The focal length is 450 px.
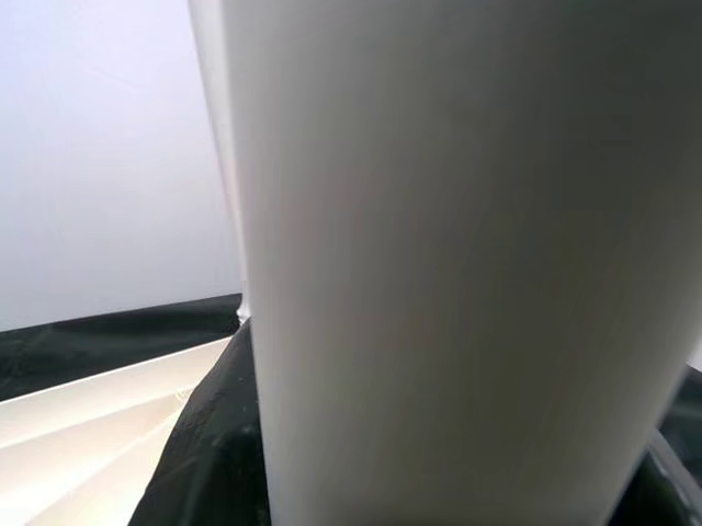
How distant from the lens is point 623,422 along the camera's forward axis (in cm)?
6.3

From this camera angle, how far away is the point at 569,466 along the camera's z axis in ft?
0.214

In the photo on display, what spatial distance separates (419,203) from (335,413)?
3.4 centimetres

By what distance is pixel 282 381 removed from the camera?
0.222 ft

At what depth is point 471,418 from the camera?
61 mm

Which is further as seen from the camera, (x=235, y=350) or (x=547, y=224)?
(x=235, y=350)

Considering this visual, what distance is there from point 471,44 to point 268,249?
0.035m

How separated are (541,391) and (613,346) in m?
0.011

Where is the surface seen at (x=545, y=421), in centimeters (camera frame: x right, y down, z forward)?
(2.7, 2.2, 6.1)

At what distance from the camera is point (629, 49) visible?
4.4 cm

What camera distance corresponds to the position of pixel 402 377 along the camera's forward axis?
60 millimetres

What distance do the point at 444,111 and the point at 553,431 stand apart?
4.6cm

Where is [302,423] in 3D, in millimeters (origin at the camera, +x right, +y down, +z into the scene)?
(-8, 25, 68)

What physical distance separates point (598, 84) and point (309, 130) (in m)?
0.032

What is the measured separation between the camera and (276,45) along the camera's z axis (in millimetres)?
53

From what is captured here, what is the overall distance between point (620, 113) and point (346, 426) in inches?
2.09

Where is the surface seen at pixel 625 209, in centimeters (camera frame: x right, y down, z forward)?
(3.0, -0.5, 4.9)

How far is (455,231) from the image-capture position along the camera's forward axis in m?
0.053

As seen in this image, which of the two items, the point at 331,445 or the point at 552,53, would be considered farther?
the point at 331,445

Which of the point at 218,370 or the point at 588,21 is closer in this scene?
the point at 588,21

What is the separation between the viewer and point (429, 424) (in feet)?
0.205
